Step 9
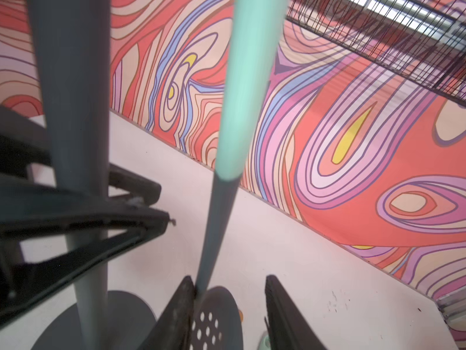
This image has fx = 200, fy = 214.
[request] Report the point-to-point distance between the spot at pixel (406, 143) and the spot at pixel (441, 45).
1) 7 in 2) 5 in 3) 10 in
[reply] 1
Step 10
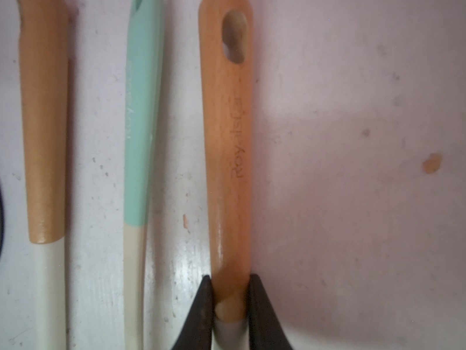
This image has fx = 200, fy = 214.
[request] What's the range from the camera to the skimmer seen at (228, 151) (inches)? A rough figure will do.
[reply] 3 in
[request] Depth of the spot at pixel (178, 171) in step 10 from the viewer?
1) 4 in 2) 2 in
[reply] 1
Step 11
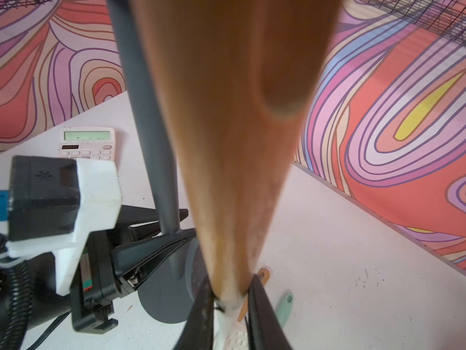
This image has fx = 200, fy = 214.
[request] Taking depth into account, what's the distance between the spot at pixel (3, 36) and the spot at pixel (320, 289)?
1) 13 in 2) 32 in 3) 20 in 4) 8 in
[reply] 2
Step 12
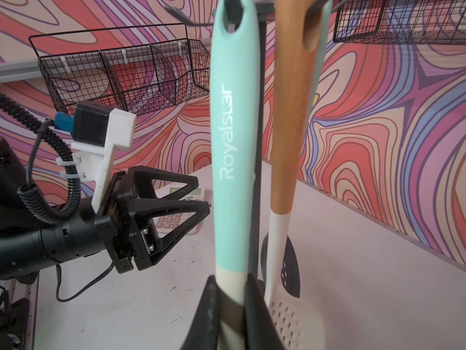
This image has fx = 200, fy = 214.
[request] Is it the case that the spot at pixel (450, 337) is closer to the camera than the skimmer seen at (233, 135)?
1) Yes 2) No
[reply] 2
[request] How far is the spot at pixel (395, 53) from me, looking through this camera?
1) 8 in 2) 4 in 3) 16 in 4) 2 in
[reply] 3
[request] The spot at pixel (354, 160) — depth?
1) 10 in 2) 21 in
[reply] 2
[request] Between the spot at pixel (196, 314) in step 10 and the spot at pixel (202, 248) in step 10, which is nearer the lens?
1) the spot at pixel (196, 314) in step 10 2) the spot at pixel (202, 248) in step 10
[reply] 1
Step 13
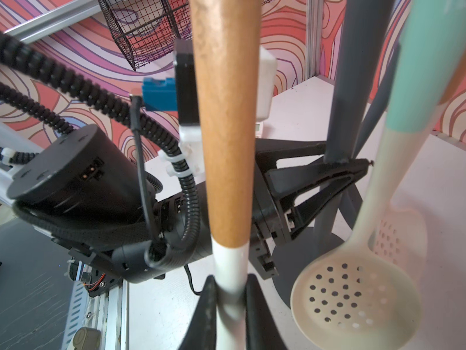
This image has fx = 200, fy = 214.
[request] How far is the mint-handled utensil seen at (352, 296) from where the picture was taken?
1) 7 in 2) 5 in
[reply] 1
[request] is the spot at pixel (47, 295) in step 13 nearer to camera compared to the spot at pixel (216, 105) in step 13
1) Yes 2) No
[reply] 2
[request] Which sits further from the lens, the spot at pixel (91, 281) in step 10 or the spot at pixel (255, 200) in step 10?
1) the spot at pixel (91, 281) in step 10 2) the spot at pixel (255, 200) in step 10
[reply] 1
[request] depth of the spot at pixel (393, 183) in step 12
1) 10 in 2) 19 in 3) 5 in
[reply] 2
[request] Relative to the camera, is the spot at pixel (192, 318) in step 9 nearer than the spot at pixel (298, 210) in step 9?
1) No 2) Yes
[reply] 2
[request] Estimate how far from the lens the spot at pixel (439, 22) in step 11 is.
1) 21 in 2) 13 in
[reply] 2
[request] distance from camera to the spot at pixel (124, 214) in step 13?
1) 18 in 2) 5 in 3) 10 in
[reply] 2
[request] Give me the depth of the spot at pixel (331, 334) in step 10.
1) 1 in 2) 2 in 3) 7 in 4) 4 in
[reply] 4
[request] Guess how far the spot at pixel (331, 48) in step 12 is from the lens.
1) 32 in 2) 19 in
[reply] 2
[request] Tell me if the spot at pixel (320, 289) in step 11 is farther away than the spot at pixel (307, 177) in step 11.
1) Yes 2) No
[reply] 2
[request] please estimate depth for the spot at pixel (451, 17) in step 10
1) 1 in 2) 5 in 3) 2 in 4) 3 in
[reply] 4
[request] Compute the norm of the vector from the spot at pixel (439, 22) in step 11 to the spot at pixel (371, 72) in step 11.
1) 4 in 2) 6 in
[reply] 1
